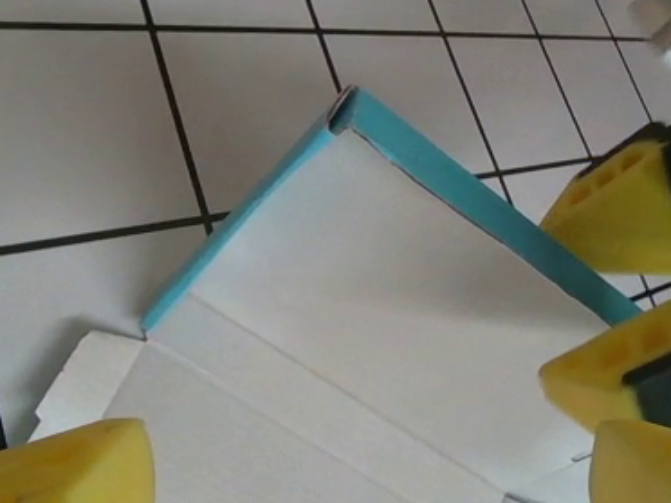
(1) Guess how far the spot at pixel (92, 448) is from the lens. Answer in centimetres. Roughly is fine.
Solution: 8 centimetres.
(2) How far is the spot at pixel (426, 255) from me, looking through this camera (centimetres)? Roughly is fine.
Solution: 25 centimetres.
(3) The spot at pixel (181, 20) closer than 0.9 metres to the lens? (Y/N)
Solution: Y.
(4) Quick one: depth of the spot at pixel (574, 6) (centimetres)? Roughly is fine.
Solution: 56 centimetres.
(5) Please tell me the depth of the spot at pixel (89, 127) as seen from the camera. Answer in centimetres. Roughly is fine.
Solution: 31 centimetres.
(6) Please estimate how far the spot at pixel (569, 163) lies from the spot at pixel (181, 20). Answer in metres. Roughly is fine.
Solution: 0.28 metres.
